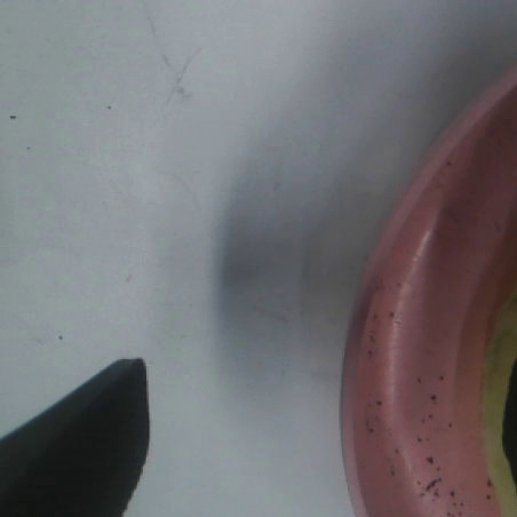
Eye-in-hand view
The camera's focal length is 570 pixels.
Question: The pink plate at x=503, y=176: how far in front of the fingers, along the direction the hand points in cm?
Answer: 4.5 cm

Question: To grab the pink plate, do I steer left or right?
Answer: right

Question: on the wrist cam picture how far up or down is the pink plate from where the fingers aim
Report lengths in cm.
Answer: up 3.7 cm

